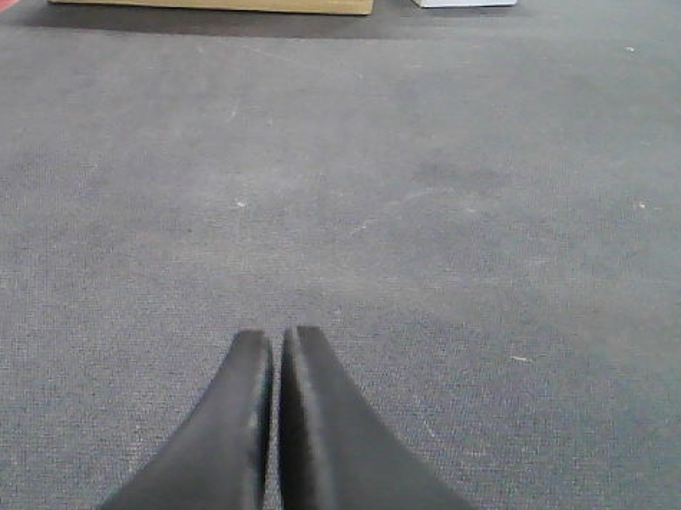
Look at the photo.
Operator: What's the depth of the point at (452,17) in this frame?
Robot: Around 95.7 centimeters.
Operator: what is distance of the point at (671,304) to the camera
Robot: 41.7 centimeters, roughly.
Operator: How far from the point at (654,58) is the point at (470,261)?
Robot: Roughly 52.9 centimeters.
Operator: How far is the point at (389,257) from where the picture was taken?
Robot: 44.0 centimeters, roughly.
